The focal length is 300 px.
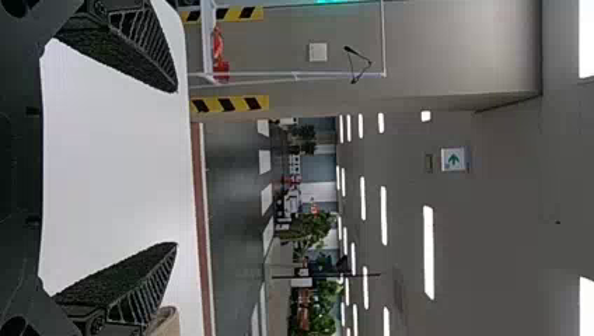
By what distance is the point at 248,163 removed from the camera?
5.596 metres

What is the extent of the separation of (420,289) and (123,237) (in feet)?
16.386

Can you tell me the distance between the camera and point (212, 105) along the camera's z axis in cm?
217.5

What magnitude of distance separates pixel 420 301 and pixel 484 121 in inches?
122.56

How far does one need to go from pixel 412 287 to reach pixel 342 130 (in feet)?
14.616

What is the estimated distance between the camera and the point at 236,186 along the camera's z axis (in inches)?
180.21

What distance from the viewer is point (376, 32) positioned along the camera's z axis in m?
2.101

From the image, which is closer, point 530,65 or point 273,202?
point 530,65

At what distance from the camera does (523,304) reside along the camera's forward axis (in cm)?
236.3

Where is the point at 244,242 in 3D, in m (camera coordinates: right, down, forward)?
(-0.861, 1.247, 4.960)

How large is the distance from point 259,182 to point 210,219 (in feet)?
11.017

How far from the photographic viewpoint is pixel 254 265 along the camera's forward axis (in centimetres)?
562.0

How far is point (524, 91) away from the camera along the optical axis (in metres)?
2.061

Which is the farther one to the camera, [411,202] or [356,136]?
[356,136]

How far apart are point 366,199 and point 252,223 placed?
3.282 m

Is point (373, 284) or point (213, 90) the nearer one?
point (213, 90)

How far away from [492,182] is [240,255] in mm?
3480

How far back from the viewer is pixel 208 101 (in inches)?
84.93

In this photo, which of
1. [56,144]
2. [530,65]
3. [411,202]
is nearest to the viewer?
[56,144]

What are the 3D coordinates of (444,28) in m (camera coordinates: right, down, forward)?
(1.020, -0.955, 2.079)

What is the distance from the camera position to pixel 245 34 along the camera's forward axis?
2.128m

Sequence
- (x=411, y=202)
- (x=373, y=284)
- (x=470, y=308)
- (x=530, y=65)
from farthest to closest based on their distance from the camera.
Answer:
(x=373, y=284) → (x=411, y=202) → (x=470, y=308) → (x=530, y=65)

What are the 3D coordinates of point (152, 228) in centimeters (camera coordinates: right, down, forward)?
(-23.8, 10.2, 49.6)
